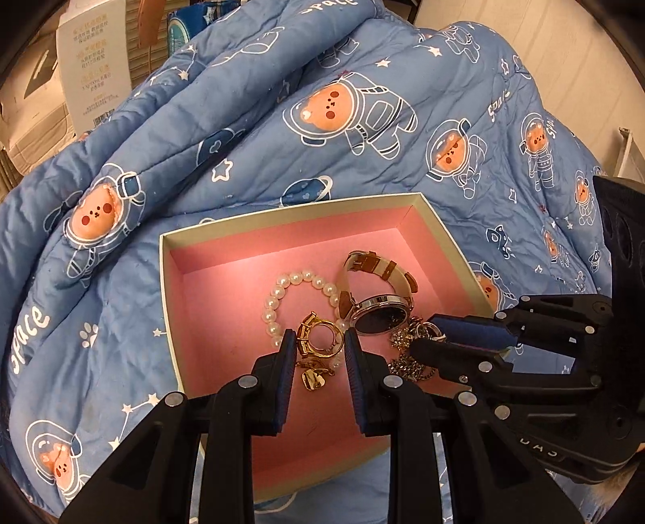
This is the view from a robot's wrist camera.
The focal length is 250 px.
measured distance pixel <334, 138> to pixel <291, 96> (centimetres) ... 7.8
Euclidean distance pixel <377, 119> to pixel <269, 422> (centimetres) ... 21.3
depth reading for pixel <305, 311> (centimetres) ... 17.0
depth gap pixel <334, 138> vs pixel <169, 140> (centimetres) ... 5.0
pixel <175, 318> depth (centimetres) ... 11.3
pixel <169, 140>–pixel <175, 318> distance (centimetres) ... 12.2
